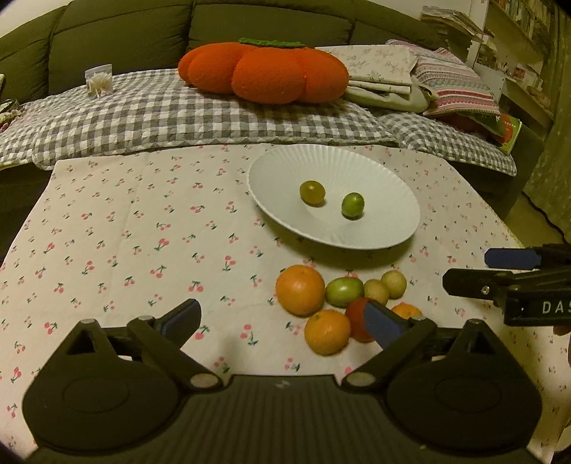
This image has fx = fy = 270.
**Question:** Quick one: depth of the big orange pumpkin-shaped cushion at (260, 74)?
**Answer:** 380 millimetres

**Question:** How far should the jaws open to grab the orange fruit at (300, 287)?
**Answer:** 40 millimetres

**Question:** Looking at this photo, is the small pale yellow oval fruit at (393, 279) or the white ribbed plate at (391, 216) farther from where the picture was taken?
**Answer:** the white ribbed plate

